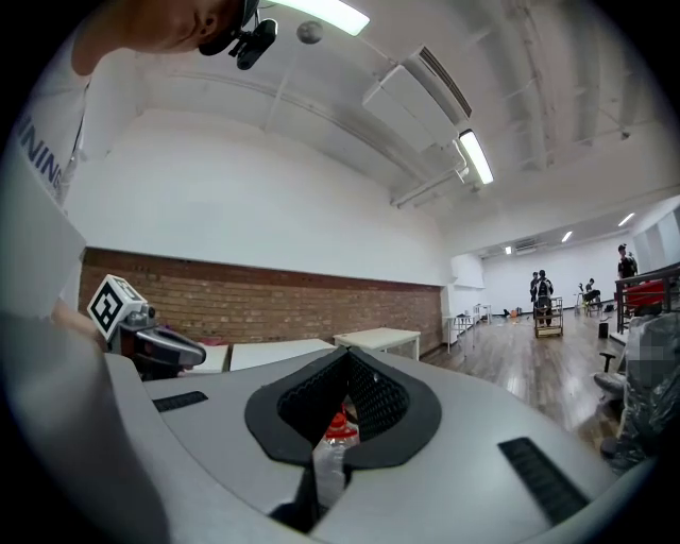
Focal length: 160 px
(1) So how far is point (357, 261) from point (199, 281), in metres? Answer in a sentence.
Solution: The vector from point (357, 261) to point (199, 281) has a length of 1.609 metres.
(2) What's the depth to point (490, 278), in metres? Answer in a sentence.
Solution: The distance between the lens and point (490, 278) is 4.460 metres.
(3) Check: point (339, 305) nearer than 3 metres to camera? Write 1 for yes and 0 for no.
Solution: 1
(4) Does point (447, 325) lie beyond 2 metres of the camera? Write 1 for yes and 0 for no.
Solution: 1
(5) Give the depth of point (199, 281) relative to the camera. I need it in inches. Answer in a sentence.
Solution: The range from the camera to point (199, 281) is 41.6 inches.
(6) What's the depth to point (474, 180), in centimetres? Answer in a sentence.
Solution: Point (474, 180) appears at a camera distance of 206.6 centimetres.
